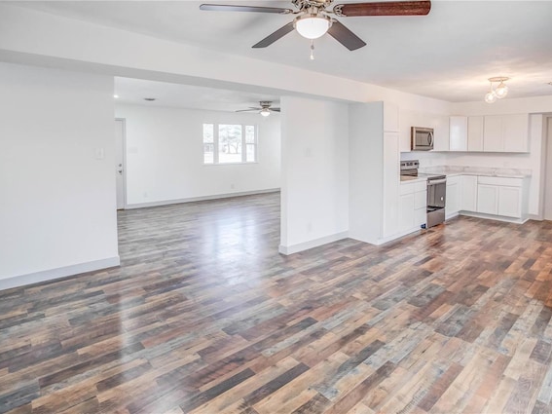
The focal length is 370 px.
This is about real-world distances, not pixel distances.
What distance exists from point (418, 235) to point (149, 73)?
4.64m

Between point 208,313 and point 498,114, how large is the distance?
6.83 metres

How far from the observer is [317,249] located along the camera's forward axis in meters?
5.21

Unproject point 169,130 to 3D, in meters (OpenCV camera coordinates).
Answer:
(-2.63, -1.91, 9.10)

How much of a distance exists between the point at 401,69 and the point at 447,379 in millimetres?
3547

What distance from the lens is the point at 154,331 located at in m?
2.90

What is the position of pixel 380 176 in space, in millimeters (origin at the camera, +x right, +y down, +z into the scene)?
(1510, -438, 5307)

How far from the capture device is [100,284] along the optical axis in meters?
3.85

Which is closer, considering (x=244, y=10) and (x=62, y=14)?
(x=244, y=10)

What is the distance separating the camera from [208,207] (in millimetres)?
8733

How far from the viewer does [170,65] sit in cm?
338

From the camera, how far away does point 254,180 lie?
11.0 metres

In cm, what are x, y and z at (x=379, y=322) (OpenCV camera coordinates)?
(85, 96, 303)

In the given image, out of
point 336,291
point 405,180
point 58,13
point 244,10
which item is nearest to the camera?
point 244,10

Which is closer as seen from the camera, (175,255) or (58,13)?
(58,13)

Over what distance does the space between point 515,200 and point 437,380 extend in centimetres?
569

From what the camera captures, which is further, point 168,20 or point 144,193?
point 144,193

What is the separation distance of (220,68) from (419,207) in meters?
4.13

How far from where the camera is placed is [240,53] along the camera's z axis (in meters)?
3.70

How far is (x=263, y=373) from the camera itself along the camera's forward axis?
2.36m

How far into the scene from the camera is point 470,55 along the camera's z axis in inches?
149

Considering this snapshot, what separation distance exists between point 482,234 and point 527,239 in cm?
61

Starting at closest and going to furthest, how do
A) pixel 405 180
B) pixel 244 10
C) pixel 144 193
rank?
pixel 244 10
pixel 405 180
pixel 144 193
